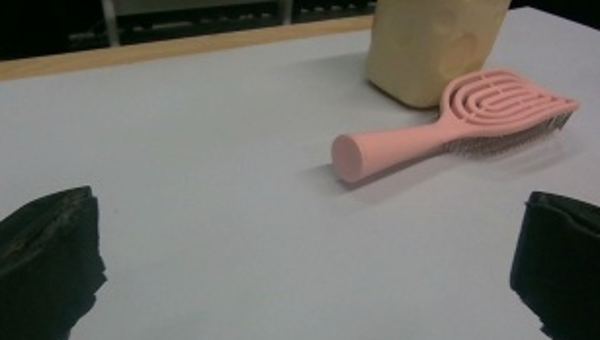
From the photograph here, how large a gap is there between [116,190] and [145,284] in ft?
0.261

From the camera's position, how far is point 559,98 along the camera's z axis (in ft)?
1.157

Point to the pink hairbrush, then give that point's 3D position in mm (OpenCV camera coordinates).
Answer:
(462, 120), at (119, -36, 325)

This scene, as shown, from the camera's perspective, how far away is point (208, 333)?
0.623ft

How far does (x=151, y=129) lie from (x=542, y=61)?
43.7 cm

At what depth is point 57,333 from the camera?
2.72 inches

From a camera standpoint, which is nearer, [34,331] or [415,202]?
[34,331]

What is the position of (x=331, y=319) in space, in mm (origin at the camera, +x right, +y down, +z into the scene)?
(15, 72, 203)

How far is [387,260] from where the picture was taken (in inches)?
9.38

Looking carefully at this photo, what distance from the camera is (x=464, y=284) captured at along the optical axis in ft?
0.757

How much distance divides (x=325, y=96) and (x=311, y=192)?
0.137m

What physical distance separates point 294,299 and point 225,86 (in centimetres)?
23.6

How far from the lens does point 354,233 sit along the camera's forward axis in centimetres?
25.2

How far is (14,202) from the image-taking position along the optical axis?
9.53 inches

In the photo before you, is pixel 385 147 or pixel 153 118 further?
pixel 153 118

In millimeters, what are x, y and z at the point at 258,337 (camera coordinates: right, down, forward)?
(-19, 77, 191)

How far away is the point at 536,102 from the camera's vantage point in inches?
13.52
